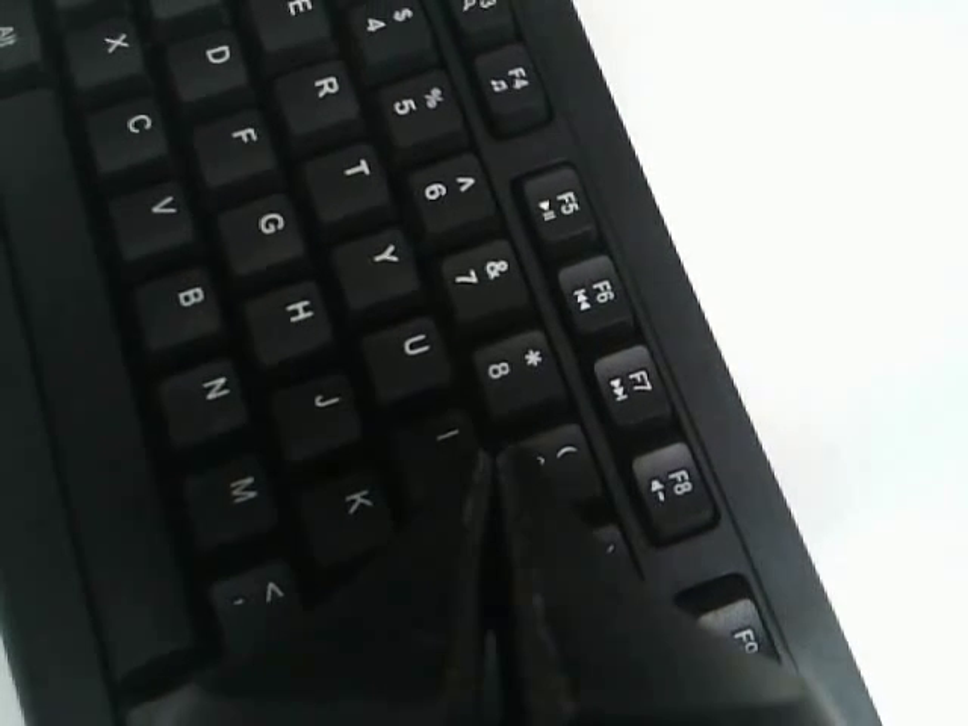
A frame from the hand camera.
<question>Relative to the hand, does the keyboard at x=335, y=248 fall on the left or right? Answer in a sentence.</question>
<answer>With the gripper as reference, the keyboard at x=335, y=248 sits to the left.</answer>
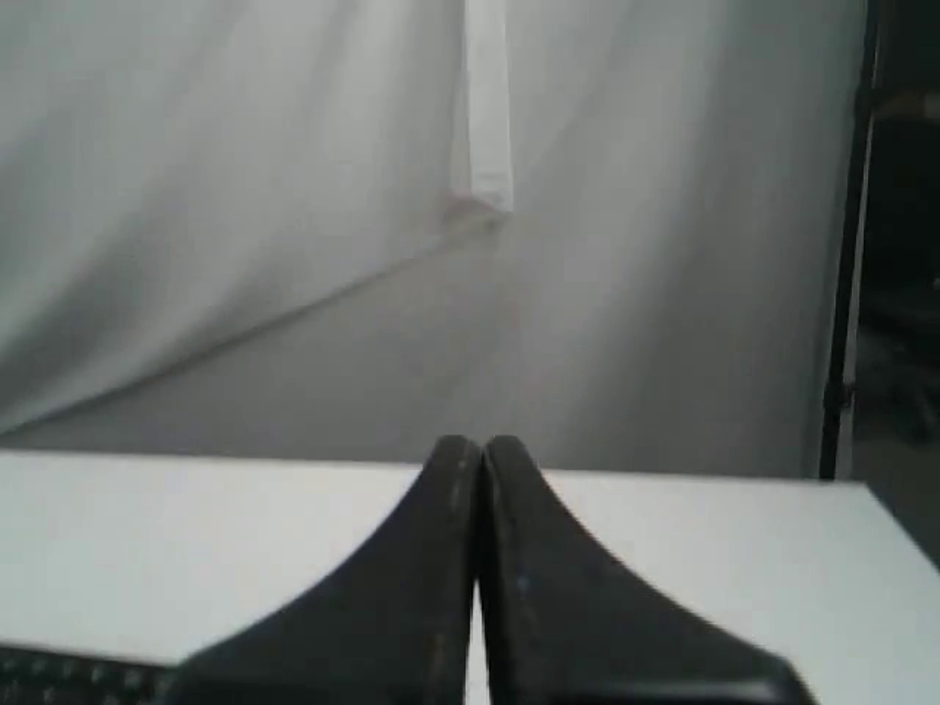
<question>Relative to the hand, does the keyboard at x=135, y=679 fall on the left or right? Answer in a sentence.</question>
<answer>With the gripper as reference, the keyboard at x=135, y=679 sits to the left.</answer>
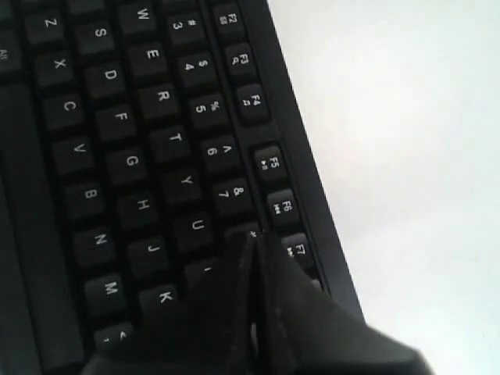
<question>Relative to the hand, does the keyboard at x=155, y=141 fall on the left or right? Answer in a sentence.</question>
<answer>With the gripper as reference, the keyboard at x=155, y=141 sits to the left.</answer>
